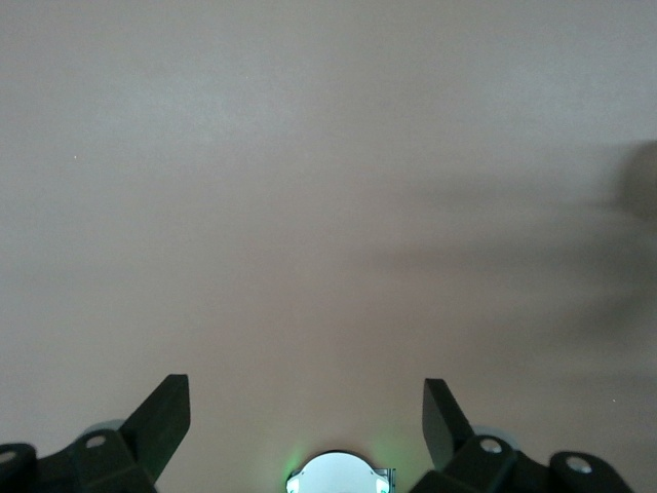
Q: From this vantage point, how far off is the spot at (399, 227)? Reply in plain English.
A: The depth is 24.0 inches.
Q: depth of the spot at (220, 62)
Reply in plain English.
A: Looks like 21.9 inches.
Q: distance camera the spot at (478, 443)
Reply in plain English.
A: About 4.2 inches from the camera.
Q: i need the depth for the spot at (477, 116)
Reply in plain English.
A: That's 22.4 inches.
Q: Estimate depth: the spot at (617, 385). Reply in plain English.
A: The spot at (617, 385) sits about 26.3 inches away.
